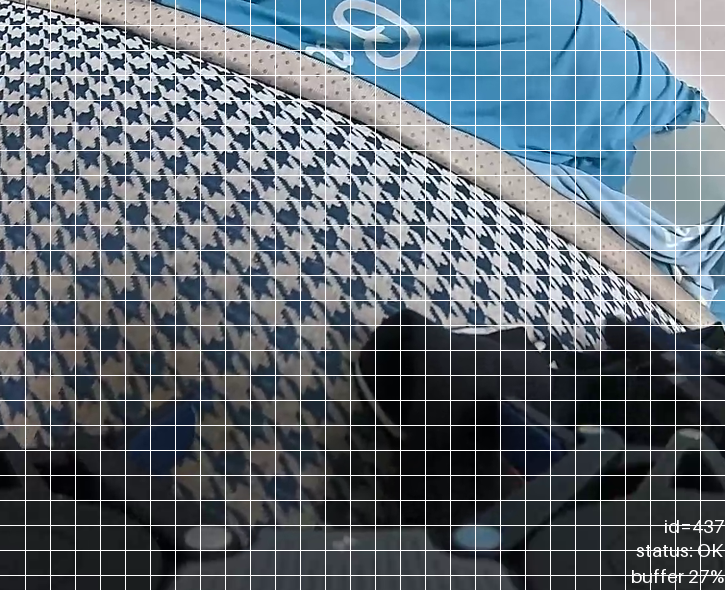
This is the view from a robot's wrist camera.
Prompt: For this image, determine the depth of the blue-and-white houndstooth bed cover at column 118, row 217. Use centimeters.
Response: ~21.5 centimetres

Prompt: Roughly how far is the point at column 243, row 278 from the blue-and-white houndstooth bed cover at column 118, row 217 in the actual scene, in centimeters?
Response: ~7.7 centimetres

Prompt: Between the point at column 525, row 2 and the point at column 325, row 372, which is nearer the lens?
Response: the point at column 325, row 372

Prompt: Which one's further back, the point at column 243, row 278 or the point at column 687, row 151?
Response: the point at column 687, row 151

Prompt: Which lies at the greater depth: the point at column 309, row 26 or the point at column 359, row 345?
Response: the point at column 309, row 26

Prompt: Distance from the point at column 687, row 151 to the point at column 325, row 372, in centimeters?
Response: ~38.8 centimetres

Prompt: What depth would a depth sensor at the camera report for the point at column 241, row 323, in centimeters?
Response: ~21.6 centimetres

